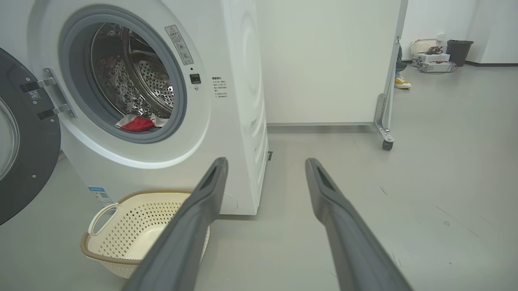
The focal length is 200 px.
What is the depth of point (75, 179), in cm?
101.6
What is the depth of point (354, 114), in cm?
107.3
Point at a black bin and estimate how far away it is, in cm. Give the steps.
Location: (459, 50)
Endpoints: (446, 45), (467, 54)
Size in pixels = √((467 − 446)² + (54 − 45)²) = 23 px
True size ≈ 28.2 cm
Distance = focal length × true size ÷ size in pixels = 200 × 28.2 ÷ 23 = 245.2 cm
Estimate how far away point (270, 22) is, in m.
0.899
